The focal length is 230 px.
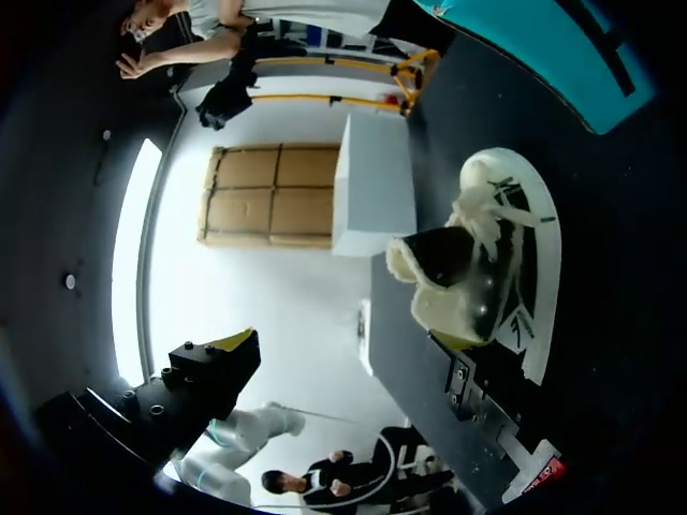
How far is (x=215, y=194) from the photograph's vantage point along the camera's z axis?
4.918ft

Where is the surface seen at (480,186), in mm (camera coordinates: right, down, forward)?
(111, -54, 153)

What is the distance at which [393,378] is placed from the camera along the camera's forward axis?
1.608 feet

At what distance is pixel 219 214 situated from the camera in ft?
4.867

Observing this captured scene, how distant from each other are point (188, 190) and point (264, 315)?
1289 mm

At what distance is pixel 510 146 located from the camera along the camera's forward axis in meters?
0.173

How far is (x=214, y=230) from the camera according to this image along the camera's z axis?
4.816 ft

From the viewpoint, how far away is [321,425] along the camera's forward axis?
1.491 metres

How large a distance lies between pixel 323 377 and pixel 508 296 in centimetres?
170.7

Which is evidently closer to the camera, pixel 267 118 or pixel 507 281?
pixel 507 281

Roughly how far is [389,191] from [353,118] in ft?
0.642

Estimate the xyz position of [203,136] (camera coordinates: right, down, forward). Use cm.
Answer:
(-135.0, -113.6, 168.2)

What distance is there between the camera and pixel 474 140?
23.6 centimetres

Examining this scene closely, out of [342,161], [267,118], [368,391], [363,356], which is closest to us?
[342,161]

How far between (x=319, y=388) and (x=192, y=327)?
1.132 metres

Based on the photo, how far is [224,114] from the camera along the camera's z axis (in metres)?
1.116

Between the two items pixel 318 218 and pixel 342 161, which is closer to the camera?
pixel 342 161

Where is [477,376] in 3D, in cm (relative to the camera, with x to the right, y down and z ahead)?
(4.7, 4.3, 6.1)

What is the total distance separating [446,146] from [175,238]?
202.9 centimetres

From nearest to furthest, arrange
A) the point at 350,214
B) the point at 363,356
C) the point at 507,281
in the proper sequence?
1. the point at 507,281
2. the point at 350,214
3. the point at 363,356

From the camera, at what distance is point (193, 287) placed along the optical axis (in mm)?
1527

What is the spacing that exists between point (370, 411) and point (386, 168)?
6.067 feet
